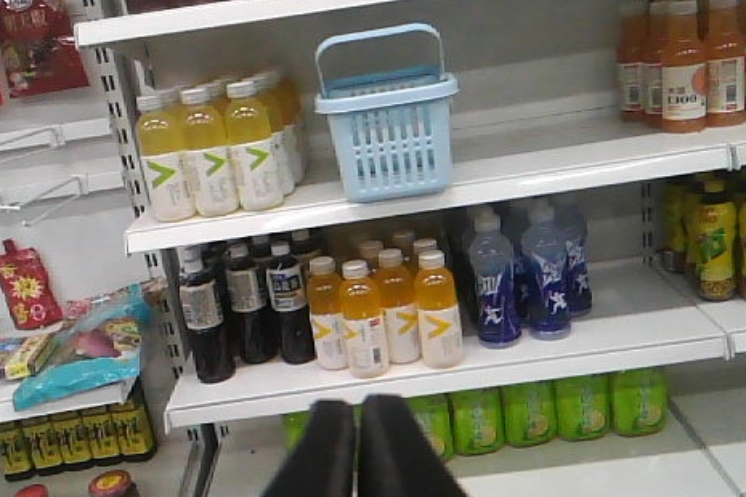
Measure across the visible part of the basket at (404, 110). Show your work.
True size ~ 16.0 cm
Edges: (330, 121), (447, 104)
Size in pixels = sqrt((447 - 330)**2 + (121 - 104)**2) = 118 px
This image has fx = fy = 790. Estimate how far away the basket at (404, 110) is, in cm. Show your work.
Depth = focal length * true size / size in pixels = 790 * 16.0 / 118 = 107.1 cm
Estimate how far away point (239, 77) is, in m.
1.275
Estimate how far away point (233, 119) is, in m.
1.128
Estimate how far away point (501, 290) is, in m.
1.270
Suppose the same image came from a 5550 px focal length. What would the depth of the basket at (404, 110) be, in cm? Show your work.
Depth = focal length * true size / size in pixels = 5550 * 16.0 / 118 = 752.5 cm
